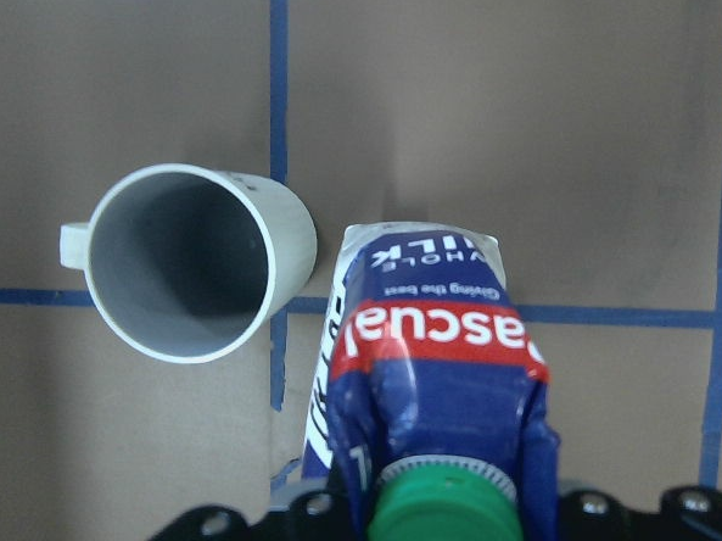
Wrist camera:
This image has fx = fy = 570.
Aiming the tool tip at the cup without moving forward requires 0.115 m left and 0.036 m up.
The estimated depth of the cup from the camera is 0.324 m.
